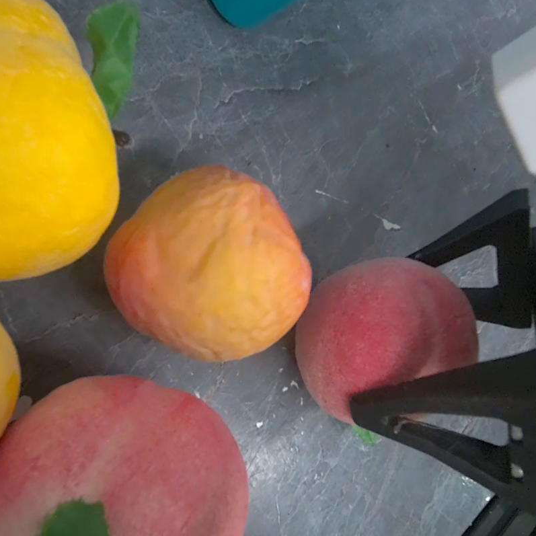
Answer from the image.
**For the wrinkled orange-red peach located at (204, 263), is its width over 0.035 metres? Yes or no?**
Yes.

